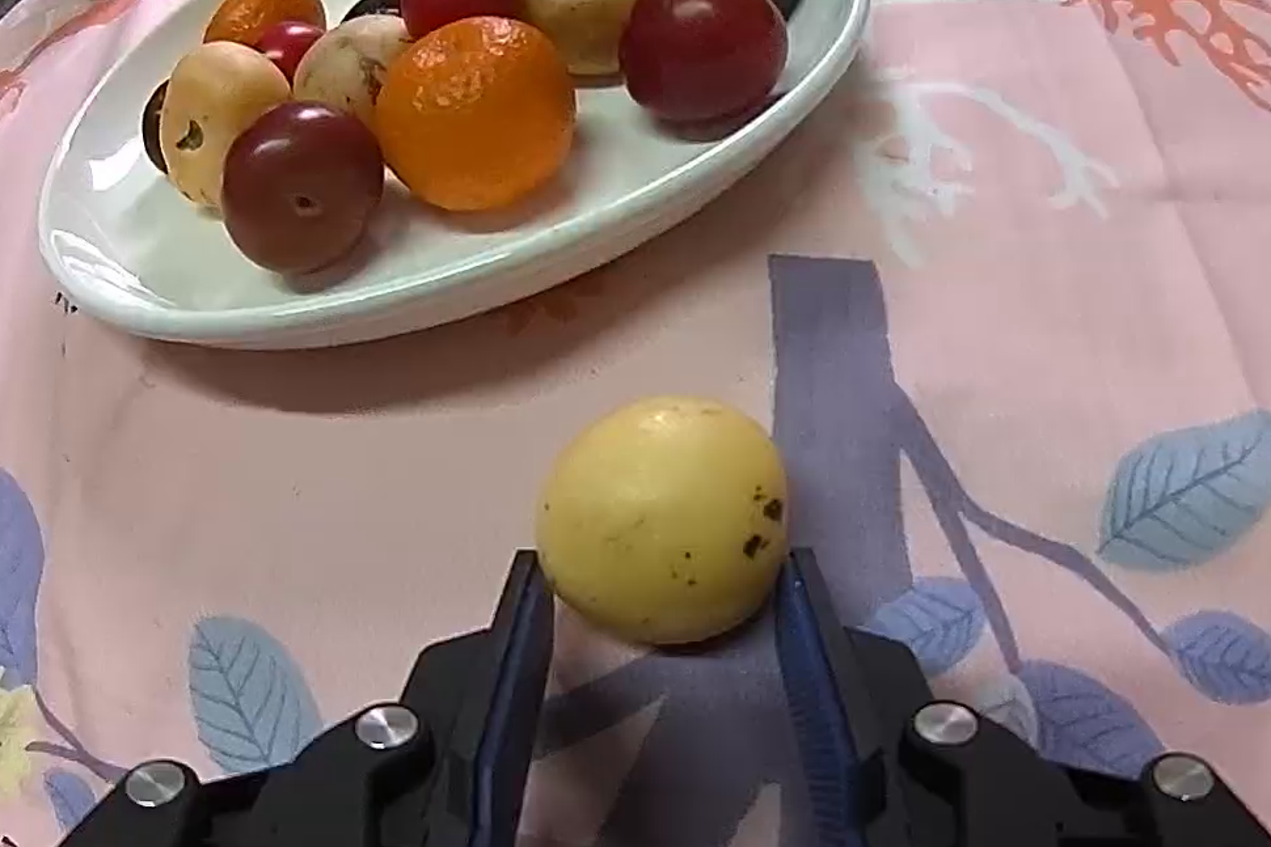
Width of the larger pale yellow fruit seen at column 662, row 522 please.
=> 3.7 centimetres
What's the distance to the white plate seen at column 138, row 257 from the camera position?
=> 19.1 centimetres
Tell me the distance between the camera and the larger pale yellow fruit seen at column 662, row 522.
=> 10.4 centimetres
